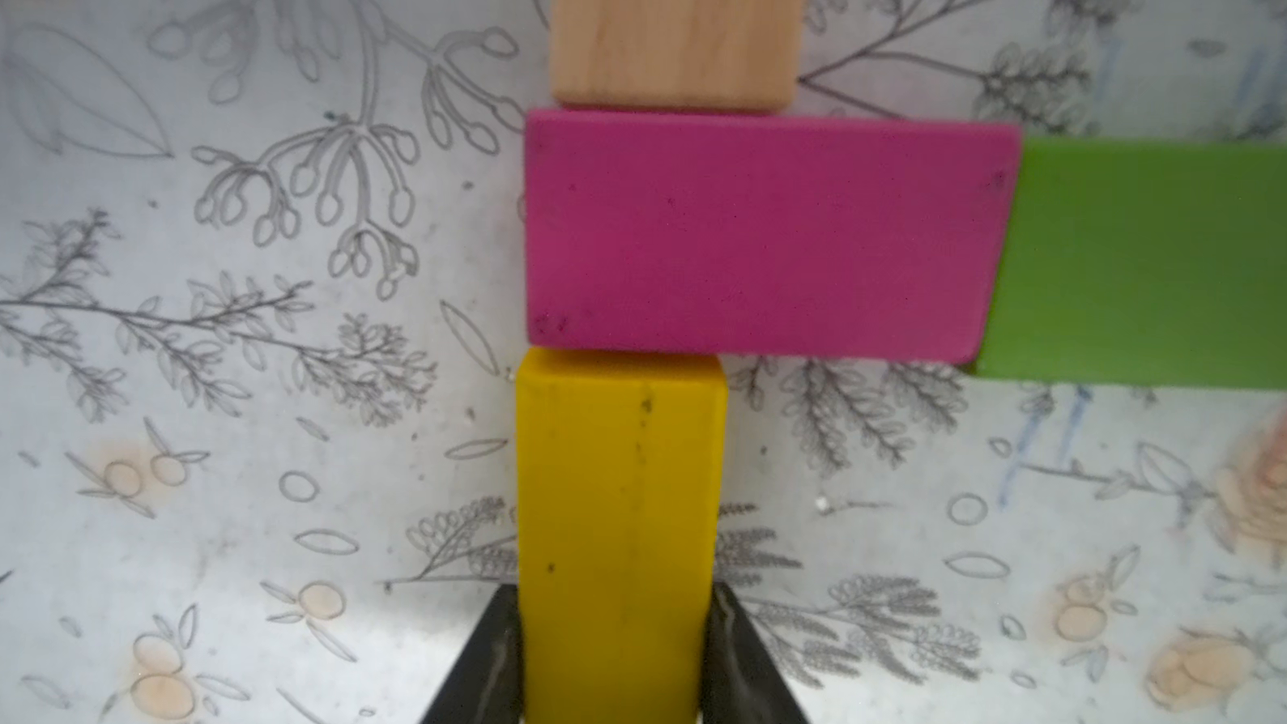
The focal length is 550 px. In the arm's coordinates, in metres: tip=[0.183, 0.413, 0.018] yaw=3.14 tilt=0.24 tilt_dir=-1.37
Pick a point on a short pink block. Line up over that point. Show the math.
Short pink block: pixel (725, 233)
Spot straight below the gripper: (615, 613)
Offset right in the picture ≈ 0.015 m
Offset up in the picture ≈ 0.063 m
Picture right, in the arm's axes = (cos(yaw), sin(yaw)) = (cos(3.14), sin(3.14)) = (-1.000, 0.002)
Picture up, in the arm's axes = (-sin(yaw), cos(yaw)) = (-0.002, -1.000)
Move = offset right × picture right + offset up × picture up = 0.015 × (-1.000, 0.002) + 0.063 × (-0.002, -1.000) = (-0.015, -0.063) m
New position = tip + move = (0.183, 0.413) + (-0.015, -0.063) = (0.168, 0.350) m
Length of the move = √((-0.015)² + (-0.063)²) = 0.065 m
Lined up already (within 0.02 m)? 0.065 ≥ 0.02, so no
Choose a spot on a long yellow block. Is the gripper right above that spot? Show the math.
Long yellow block: pixel (622, 419)
Spot straight below the gripper: (615, 613)
Offset right in the picture ≈ 0.002 m
Offset up in the picture ≈ 0.039 m
Picture right, in the arm's axes = (cos(yaw), sin(yaw)) = (cos(3.14), sin(3.14)) = (-1.000, 0.002)
Picture up, in the arm's axes = (-sin(yaw), cos(yaw)) = (-0.002, -1.000)
Move = offset right × picture right + offset up × picture up = 0.002 × (-1.000, 0.002) + 0.039 × (-0.002, -1.000) = (-0.002, -0.039) m
New position = tip + move = (0.183, 0.413) + (-0.002, -0.039) = (0.181, 0.374) m
Length of the move = √((-0.002)² + (-0.039)²) = 0.039 m
Lined up (within 0.02 m)? 0.039 ≥ 0.02, so no
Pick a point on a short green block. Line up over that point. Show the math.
Short green block: pixel (1199, 264)
Spot straight below the gripper: (615, 613)
Offset right in the picture ≈ 0.074 m
Offset up in the picture ≈ 0.060 m
Picture right, in the arm's axes = (cos(yaw), sin(yaw)) = (cos(3.14), sin(3.14)) = (-1.000, 0.002)
Picture up, in the arm's axes = (-sin(yaw), cos(yaw)) = (-0.002, -1.000)
Move = offset right × picture right + offset up × picture up = 0.074 × (-1.000, 0.002) + 0.060 × (-0.002, -1.000) = (-0.074, -0.060) m
New position = tip + move = (0.183, 0.413) + (-0.074, -0.060) = (0.109, 0.353) m
Length of the move = √((-0.074)² + (-0.060)²) = 0.095 m
Lined up already (within 0.02 m)? 0.095 ≥ 0.02, so no
